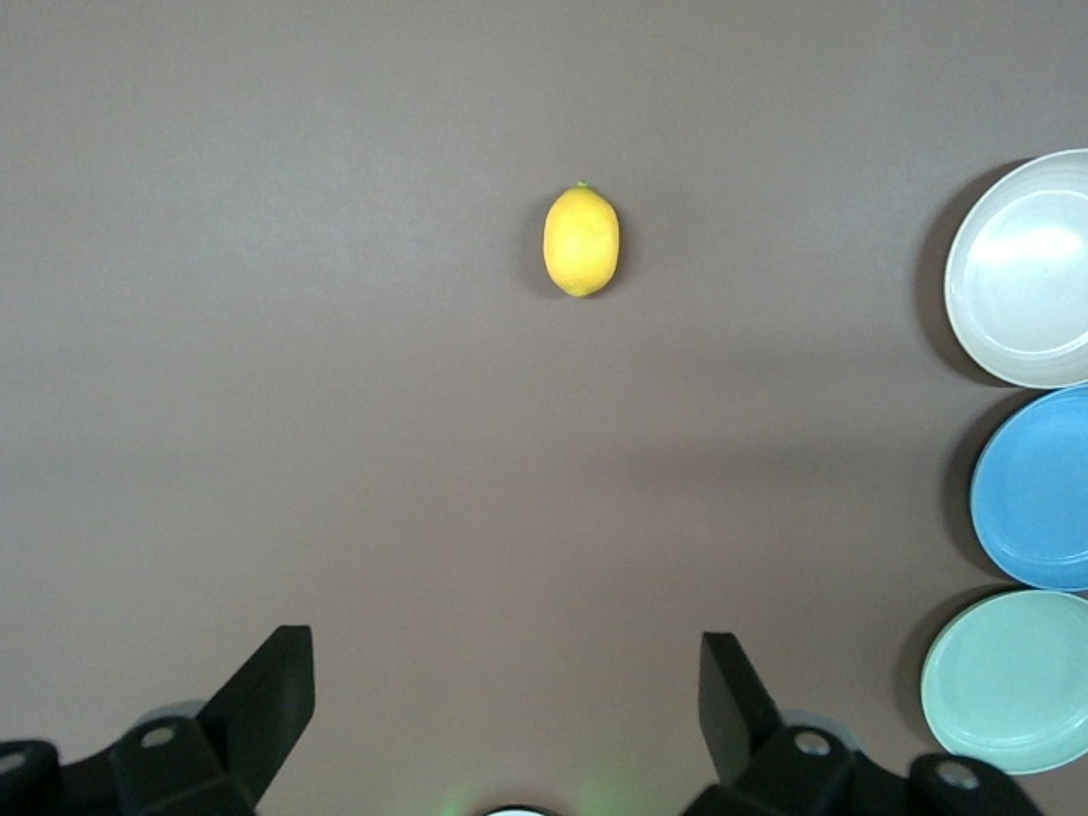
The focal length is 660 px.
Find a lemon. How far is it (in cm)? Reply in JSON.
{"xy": [580, 225], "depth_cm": 52.4}
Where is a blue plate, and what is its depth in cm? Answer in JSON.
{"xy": [1029, 485], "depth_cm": 60.7}
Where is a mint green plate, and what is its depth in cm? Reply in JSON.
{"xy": [1007, 667], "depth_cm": 64.6}
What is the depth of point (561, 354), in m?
0.60
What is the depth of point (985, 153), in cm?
55.6
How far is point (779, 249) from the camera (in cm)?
57.6
